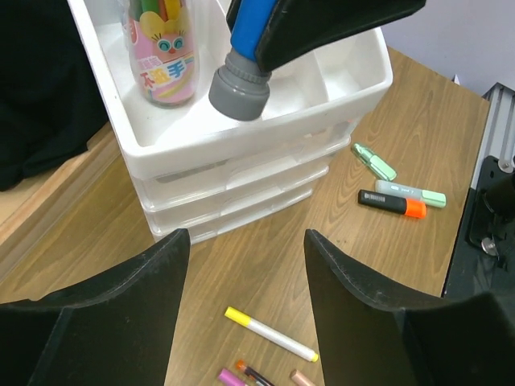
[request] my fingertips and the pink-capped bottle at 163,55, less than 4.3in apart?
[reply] No
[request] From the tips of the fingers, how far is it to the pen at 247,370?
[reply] 270mm
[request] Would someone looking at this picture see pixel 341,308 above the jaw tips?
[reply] No
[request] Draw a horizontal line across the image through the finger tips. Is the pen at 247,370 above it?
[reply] No
